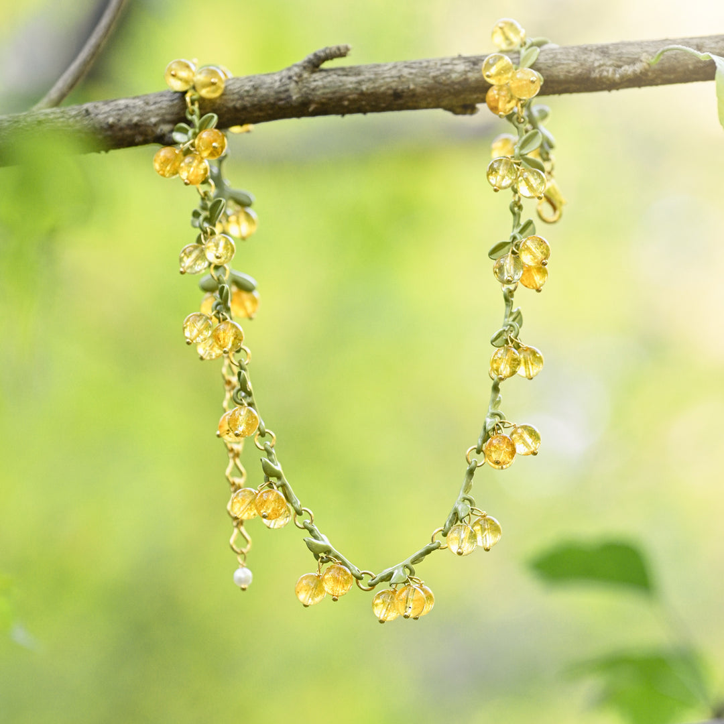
> Camera distance of the blurred green leaf at [595, 566]?
A) 11.7 inches
B) 6.3 inches
C) 3.4 inches
D) 1.8 inches
A)
> I'd like to know the distance between the lobster clasp at [551, 202] and the blurred green leaf at [595, 566].
A) 4.0 inches
B) 2.4 inches
A)
> Judge whether the lobster clasp lies more than 18 inches away from the camera.
A) No
B) Yes
A)
